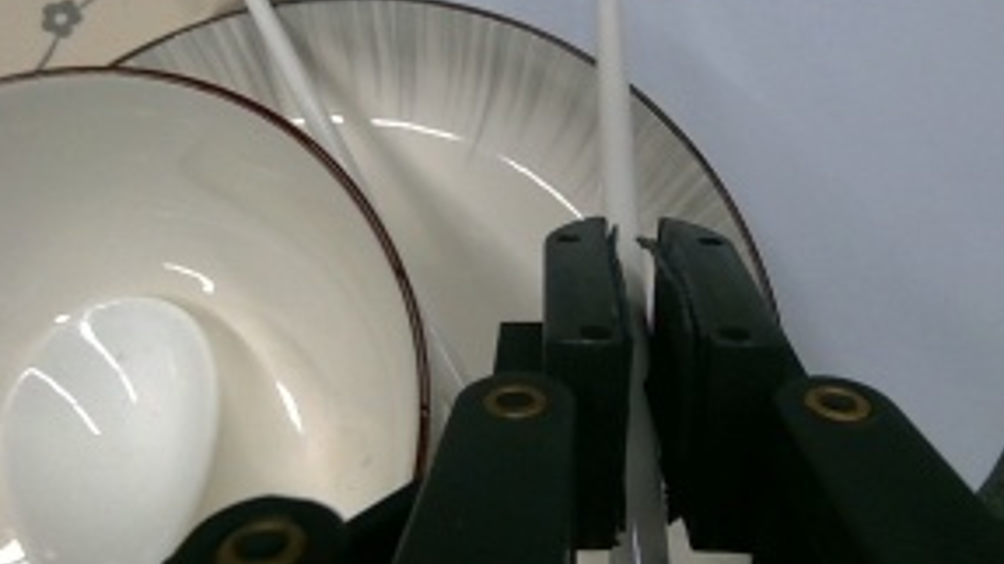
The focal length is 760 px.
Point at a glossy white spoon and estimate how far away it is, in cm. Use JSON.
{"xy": [110, 404], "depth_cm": 14.8}
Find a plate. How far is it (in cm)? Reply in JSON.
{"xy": [460, 96], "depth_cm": 18.7}
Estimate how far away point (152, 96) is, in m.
0.122
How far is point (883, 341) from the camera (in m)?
0.188
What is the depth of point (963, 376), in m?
0.186
